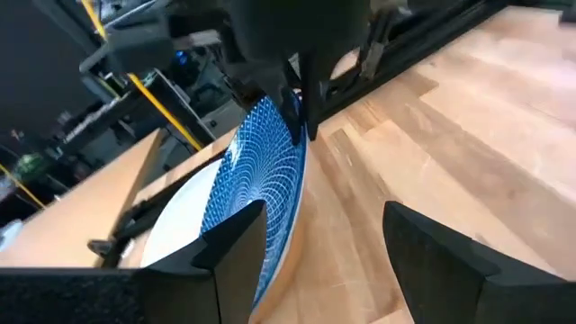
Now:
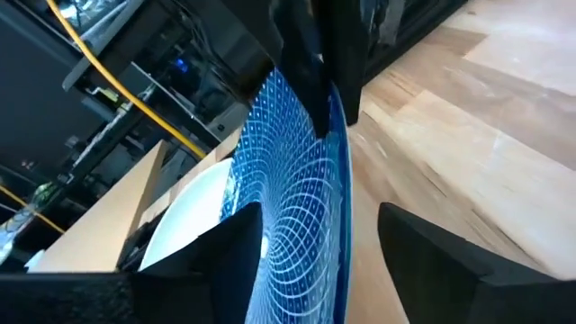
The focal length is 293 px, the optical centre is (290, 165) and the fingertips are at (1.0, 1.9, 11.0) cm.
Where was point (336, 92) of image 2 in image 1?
[305, 125]
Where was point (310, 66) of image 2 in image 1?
[293, 108]
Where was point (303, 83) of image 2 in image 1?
[288, 117]
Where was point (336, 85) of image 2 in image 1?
[306, 121]
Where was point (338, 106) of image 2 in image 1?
[305, 133]
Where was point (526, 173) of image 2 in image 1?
[439, 187]
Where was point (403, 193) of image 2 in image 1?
[359, 193]
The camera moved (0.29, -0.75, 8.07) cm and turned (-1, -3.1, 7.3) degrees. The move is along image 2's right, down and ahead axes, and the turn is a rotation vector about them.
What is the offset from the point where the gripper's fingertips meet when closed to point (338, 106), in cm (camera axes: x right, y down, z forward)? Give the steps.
In image 1: (305, 133)
Lens distortion: small, but the parallax is too slight for a reliable depth
Depth by eye ≈ 11.0 cm
Right of the camera = (x - centre x) * depth / focal length = (338 - 290) * 11.0 / 293 = 1.8 cm
Down from the camera = (y - centre y) * depth / focal length = (106 - 165) * 11.0 / 293 = -2.2 cm
From the fingertips = (right, down, depth) - fingertips = (1.8, -2.2, 11.0) - (1.0, 1.9, 11.0) = (0.8, -4.1, 0.0) cm
Would closing now pinch that exact spot? no
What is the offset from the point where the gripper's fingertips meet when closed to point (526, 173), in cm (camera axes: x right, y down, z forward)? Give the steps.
In image 1: (439, 187)
Lens distortion: small
With the camera's turn undone = (439, 187) rotated by (1, 3.1, -7.3) degrees = (461, 162)
Disparity in x = 461 - 526 = -65 px
Pixels from centre = 461 - 290 = 171 px
Depth = (focal length * move right - pixels from centre * move ahead) / disparity = (293 * 0.29 - 171 * 8.07) / (-65) = (84.97 - 1379.97) / (-65) = -1295 / (-65) = 19.9 cm
Right of the camera ≈ 16.2 cm
Down from the camera ≈ 0.6 cm
From the fingertips = (right, down, depth) - fingertips = (16.2, 0.6, 19.9) - (1.0, 1.9, 11.0) = (15.2, -1.3, 8.9) cm
Would closing now pinch that exact spot? no
